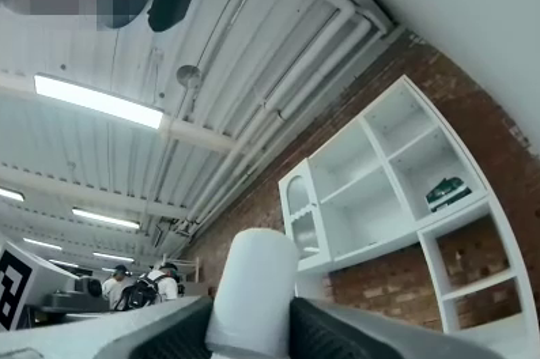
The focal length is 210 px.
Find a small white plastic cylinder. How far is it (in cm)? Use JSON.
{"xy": [256, 290], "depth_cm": 9.3}
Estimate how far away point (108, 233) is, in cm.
446.1
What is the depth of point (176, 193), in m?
3.44
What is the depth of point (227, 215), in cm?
311.7
